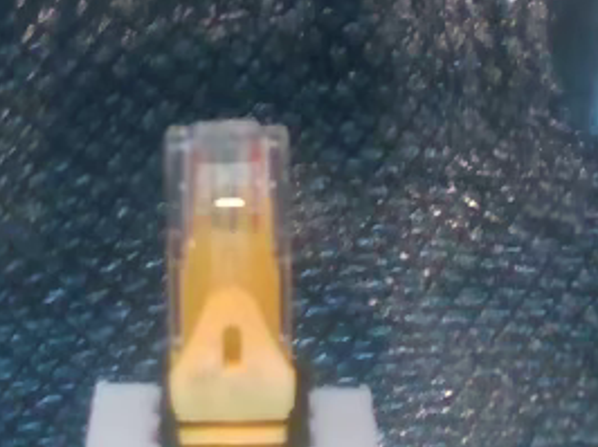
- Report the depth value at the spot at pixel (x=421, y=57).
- roughly 0.448 m
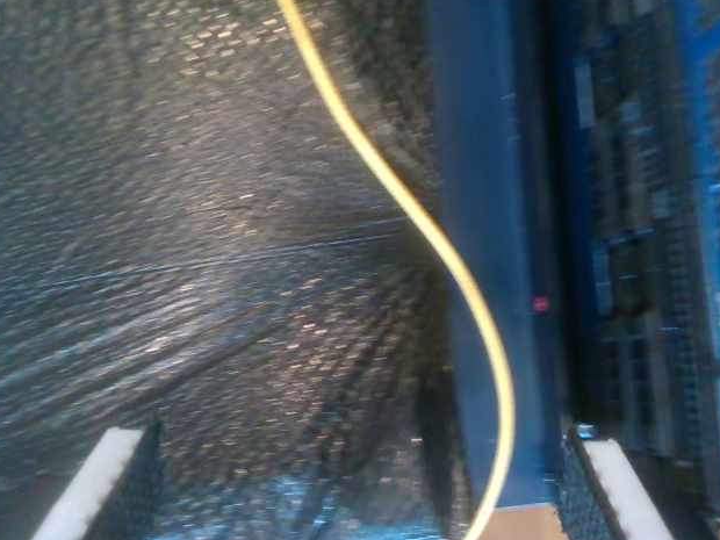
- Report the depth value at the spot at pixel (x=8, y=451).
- roughly 0.443 m
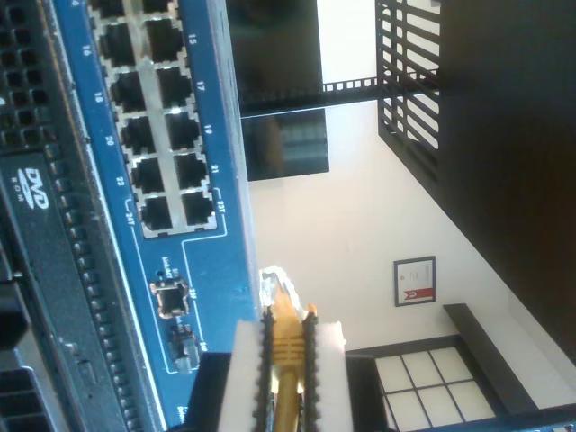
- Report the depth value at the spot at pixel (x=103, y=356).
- roughly 0.199 m
